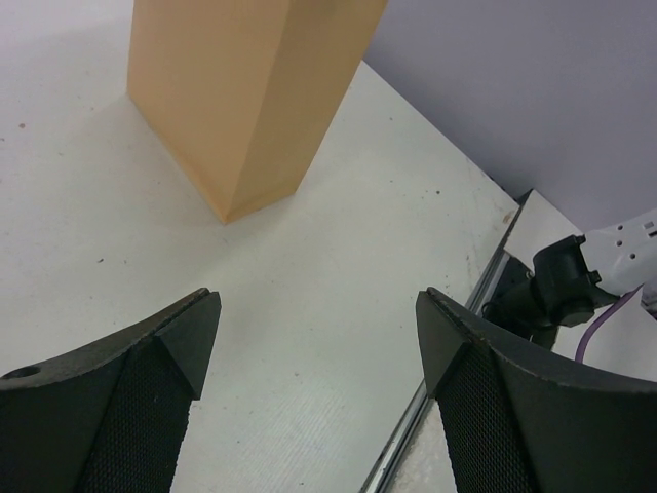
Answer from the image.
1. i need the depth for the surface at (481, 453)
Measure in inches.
3.6
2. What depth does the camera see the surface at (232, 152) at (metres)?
0.358
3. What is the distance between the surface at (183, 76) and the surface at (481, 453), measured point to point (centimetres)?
38.1
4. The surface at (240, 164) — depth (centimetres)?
35.8
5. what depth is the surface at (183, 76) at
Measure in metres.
0.362
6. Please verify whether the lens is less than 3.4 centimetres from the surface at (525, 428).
No.
